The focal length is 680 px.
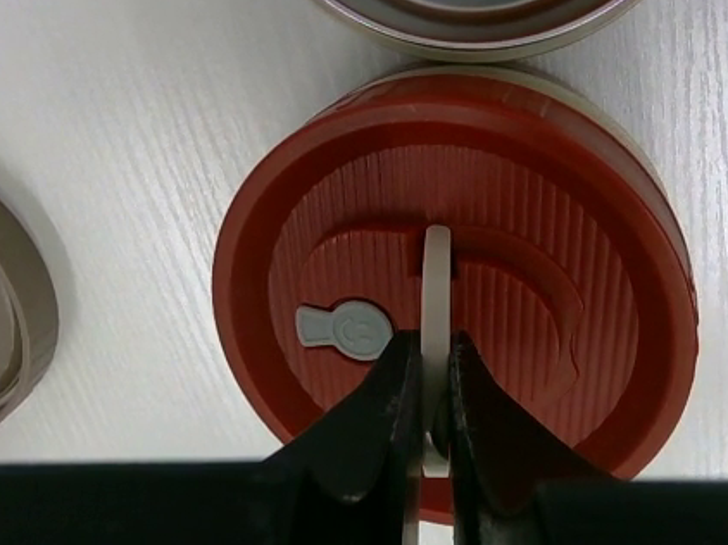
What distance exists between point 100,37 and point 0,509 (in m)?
0.203

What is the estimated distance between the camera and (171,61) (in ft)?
0.688

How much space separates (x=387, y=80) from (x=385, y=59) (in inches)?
1.74

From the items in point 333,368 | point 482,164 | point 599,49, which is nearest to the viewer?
point 482,164

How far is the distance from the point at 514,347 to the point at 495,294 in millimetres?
14

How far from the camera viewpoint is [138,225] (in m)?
0.236

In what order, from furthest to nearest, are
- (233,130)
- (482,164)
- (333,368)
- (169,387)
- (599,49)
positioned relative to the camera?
(169,387) > (233,130) > (599,49) > (333,368) > (482,164)

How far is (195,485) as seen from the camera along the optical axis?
3.5 cm

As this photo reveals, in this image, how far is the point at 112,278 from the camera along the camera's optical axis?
0.810 ft

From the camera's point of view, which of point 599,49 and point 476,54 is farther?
point 599,49

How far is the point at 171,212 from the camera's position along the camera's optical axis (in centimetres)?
23.2

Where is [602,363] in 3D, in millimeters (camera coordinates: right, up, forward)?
(54, -21, 150)

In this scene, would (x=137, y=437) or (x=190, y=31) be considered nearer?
(x=190, y=31)

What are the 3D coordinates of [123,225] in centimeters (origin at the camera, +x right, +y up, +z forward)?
(-8.1, 1.6, 23.7)

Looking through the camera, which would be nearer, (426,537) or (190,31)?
(190,31)

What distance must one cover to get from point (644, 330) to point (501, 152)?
2.01 inches

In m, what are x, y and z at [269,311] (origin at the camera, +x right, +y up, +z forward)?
(-0.022, -0.009, 0.166)

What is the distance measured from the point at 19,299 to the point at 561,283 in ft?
0.611

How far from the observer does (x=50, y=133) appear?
22.7 centimetres

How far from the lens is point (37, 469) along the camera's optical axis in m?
0.037

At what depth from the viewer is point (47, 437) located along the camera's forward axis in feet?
0.932

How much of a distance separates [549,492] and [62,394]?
27.3 centimetres

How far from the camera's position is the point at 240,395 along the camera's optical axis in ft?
0.852
